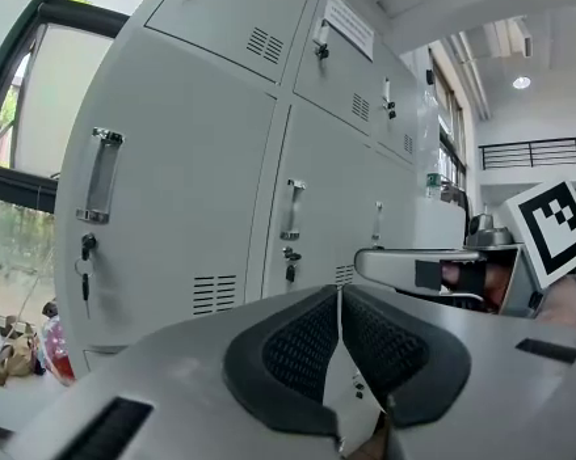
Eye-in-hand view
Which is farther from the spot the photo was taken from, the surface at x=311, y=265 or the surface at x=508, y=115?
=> surface at x=508, y=115
